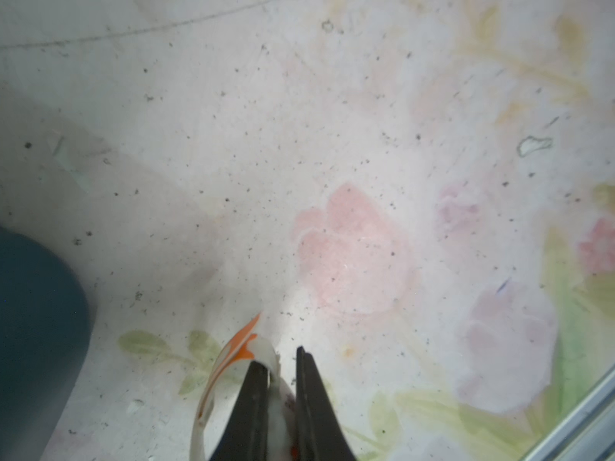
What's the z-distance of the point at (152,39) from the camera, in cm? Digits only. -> 9.8
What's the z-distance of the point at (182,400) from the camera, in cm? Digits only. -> 12.9
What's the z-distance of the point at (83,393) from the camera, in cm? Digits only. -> 11.8
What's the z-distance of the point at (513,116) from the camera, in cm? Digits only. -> 13.5
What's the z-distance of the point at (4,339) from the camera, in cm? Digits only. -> 6.3
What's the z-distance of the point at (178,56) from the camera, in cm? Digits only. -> 10.1
